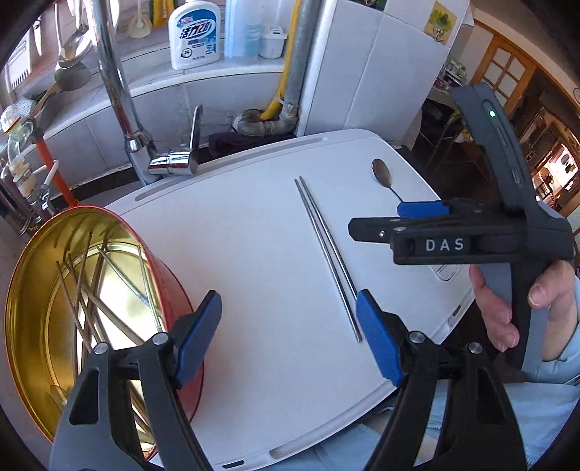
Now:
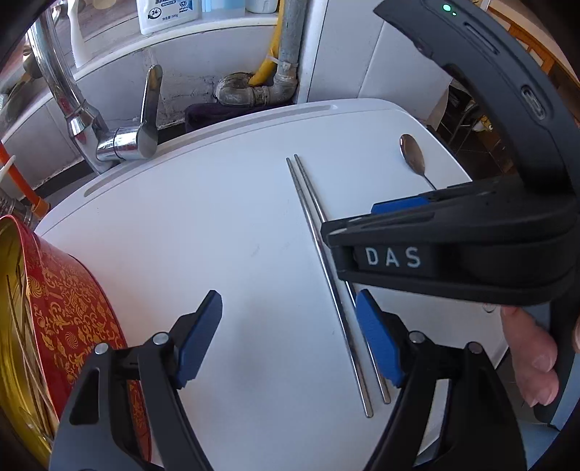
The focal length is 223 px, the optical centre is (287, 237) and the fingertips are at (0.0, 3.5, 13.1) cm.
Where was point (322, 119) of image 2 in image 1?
[318, 149]
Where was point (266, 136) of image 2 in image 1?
[279, 163]
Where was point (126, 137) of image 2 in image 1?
[179, 157]
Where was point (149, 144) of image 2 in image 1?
[193, 164]
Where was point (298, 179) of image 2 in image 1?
[304, 195]
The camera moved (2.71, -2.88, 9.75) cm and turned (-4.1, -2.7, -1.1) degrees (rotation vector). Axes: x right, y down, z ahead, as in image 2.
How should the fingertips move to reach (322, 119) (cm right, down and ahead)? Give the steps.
In image 1: (318, 149)
Lens distortion: too large to triangulate
Depth by eye: about 23.8 cm
Right of the camera: about 4.2 cm
Down from the camera: about -14.2 cm
From the fingertips = (right, down, depth) - fingertips = (4.2, -14.2, 23.8) - (0.0, 3.5, 13.1) = (4.2, -17.7, 10.7) cm
Between the fingers? no
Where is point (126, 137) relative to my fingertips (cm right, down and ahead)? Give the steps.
In image 1: (179, 157)
Lens distortion: too large to triangulate
Depth by eye: about 15.9 cm
Right of the camera: about -15.8 cm
Down from the camera: about -9.9 cm
From the fingertips = (right, down, depth) - fingertips = (-15.8, -9.9, 15.9) - (0.0, 3.5, 13.1) = (-15.8, -13.4, 2.8) cm
Between the fingers? no
